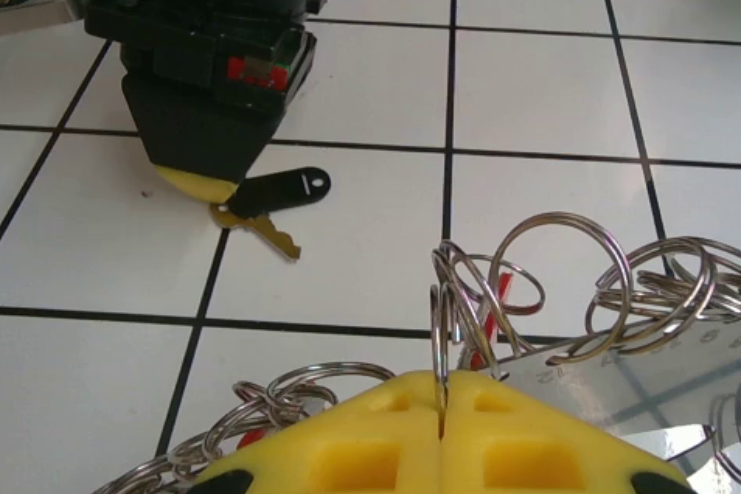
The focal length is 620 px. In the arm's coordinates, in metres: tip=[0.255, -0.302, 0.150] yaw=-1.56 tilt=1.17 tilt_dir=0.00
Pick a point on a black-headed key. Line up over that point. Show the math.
Black-headed key: pixel (285, 188)
Where the gripper would land: below the image
Gap right in the image ~ -0.069 m
Gap up in the image ~ 0.150 m
Image right, in the arm's axes = (cos(yaw), sin(yaw)) = (cos(-1.56), sin(-1.56)) = (0.011, -1.000)
Image up, in the arm's axes = (-sin(yaw), cos(yaw)) = (1.000, 0.011)
Move = gap right * image right + gap up * image up = -0.069 * (0.011, -1.000) + 0.150 * (1.000, 0.011) = (0.149, 0.071) m
Goal = tip + move = (0.255, -0.302) + (0.149, 0.071) = (0.404, -0.231) m
Distance to move = sqrt(0.149**2 + 0.071**2) = 0.165 m
Lined up to begin with (within 0.02 m)? 0.165 >= 0.02, so no
